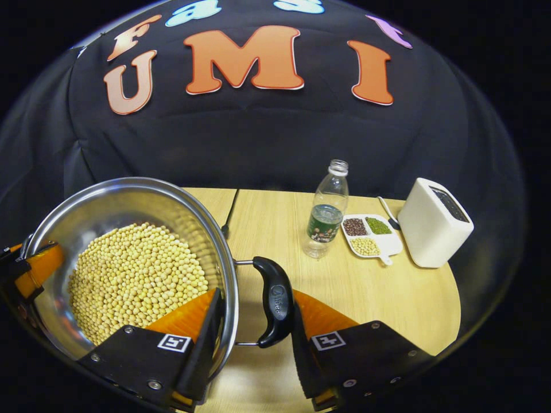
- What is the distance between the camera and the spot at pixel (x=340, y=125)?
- 0.539m
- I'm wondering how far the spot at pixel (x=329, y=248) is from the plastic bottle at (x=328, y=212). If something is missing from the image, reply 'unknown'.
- 0.103m
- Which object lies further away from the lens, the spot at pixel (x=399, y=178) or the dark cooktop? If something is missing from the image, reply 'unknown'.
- unknown
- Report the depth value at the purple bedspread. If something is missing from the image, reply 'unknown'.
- unknown
